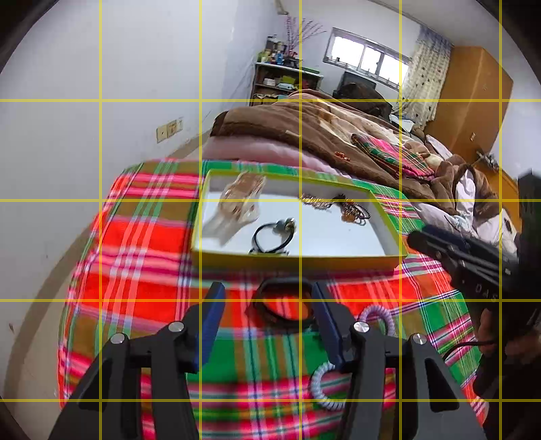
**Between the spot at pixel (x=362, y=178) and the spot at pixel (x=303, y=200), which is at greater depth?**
The spot at pixel (x=362, y=178)

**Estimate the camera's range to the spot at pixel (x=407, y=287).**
24.1 centimetres

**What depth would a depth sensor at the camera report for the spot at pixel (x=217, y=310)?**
10.5 centimetres

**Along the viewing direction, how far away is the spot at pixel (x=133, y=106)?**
68.4 centimetres

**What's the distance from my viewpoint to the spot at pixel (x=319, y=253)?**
25.7 centimetres

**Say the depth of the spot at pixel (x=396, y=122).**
186.7 centimetres

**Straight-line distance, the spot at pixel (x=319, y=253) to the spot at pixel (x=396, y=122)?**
255.9 centimetres

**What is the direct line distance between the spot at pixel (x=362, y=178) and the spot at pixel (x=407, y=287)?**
37.4 centimetres

